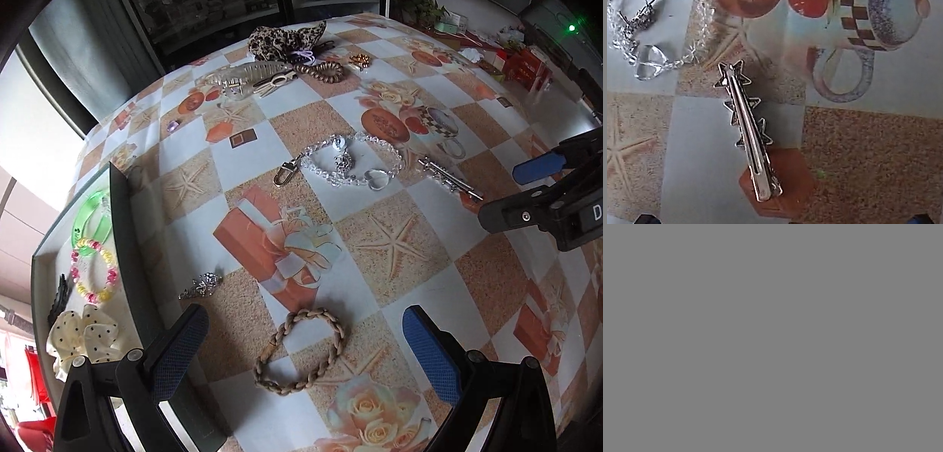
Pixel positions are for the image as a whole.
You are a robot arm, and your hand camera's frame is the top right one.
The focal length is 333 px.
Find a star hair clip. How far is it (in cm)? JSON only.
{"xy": [749, 126], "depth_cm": 13.6}
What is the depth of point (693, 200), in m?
0.145
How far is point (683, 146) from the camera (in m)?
0.149
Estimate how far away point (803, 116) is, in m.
0.140
